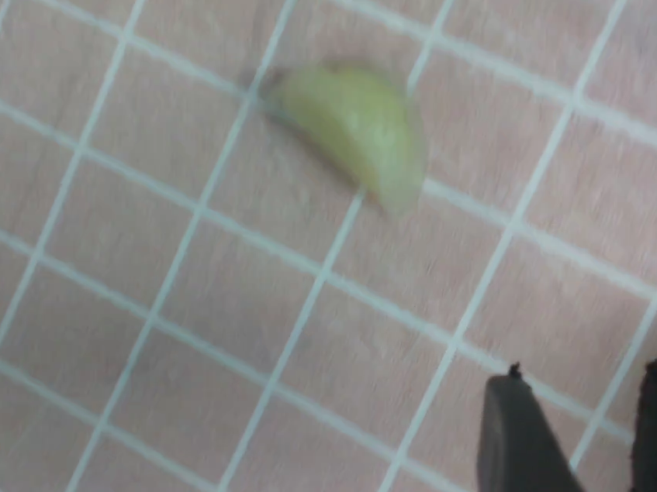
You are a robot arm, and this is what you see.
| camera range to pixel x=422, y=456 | 23 centimetres |
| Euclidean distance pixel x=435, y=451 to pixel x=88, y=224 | 14 centimetres |
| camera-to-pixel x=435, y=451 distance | 23 centimetres |
